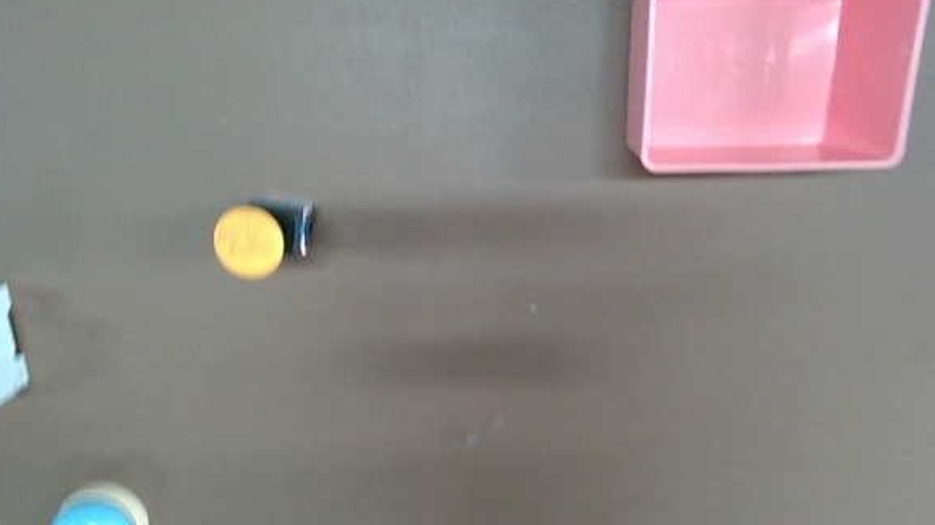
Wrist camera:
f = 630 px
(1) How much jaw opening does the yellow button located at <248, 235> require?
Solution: 3.8 cm
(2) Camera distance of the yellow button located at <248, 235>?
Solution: 34.2 cm
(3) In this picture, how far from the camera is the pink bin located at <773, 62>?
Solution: 39.3 cm
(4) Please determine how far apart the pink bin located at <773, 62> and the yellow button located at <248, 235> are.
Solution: 33.7 cm
